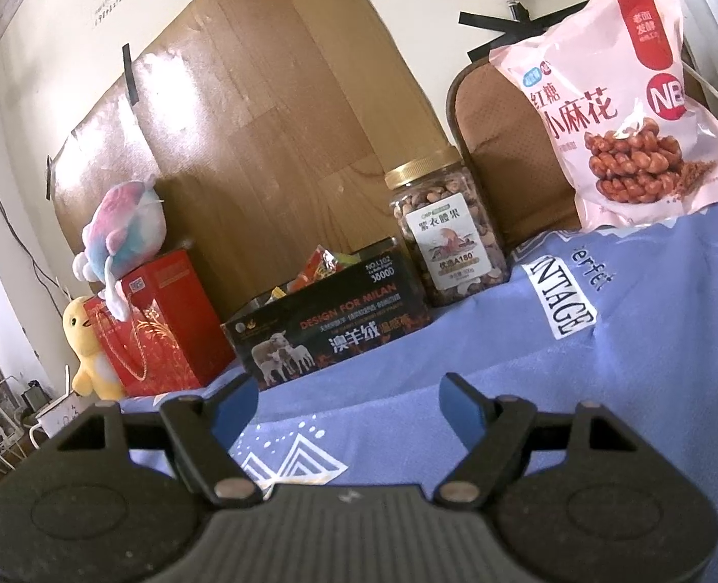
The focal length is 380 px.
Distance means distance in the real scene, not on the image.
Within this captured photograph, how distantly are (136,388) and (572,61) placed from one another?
752 mm

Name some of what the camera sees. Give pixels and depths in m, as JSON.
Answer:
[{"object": "nut jar", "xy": [446, 237], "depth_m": 0.375}, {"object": "pink snack bag", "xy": [627, 110], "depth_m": 0.249}]

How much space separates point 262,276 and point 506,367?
0.427 meters

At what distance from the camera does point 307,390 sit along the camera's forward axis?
34.2 cm

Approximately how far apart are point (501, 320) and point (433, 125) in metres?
0.269

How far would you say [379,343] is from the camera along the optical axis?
1.221 ft

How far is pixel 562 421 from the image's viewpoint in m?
0.078

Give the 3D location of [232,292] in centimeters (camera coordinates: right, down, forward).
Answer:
(-20.4, 0.1, 59.1)

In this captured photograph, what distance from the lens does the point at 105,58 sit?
49.5 cm

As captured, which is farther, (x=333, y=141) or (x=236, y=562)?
(x=333, y=141)

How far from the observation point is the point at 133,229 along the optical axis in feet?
1.537

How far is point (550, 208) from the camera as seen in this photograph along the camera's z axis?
0.409 meters

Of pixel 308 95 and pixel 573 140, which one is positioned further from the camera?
pixel 308 95

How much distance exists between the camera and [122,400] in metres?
0.562

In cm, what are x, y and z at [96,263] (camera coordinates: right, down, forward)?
(-38.0, -4.1, 45.6)

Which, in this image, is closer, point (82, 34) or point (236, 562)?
point (236, 562)

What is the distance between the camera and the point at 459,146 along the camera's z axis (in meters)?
0.425

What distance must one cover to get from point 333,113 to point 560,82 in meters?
0.280
